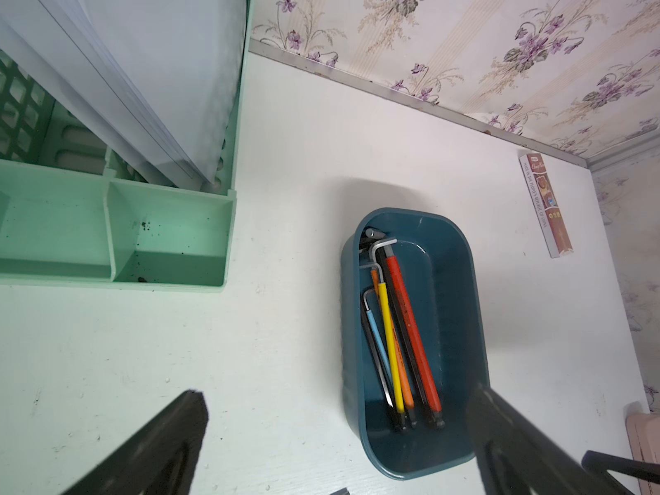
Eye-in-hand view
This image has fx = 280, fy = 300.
> Let me know the depth of the surface at (449, 242). Measure in cm.
35.6 cm
> Let me know the depth of the surface at (354, 25). Measure in cm.
38.1 cm
> Let me know the depth of the surface at (66, 19). Measure in cm.
14.2 cm
> Let me know the depth of the surface at (45, 235). Measure in cm.
22.9 cm
> Let me know the depth of the surface at (276, 400). Measure in cm.
28.8 cm
> Let me know the depth of the surface at (462, 330). Measure in cm.
34.6 cm
> Estimate the distance from the camera to the surface at (267, 326). Measure in cm.
30.0 cm
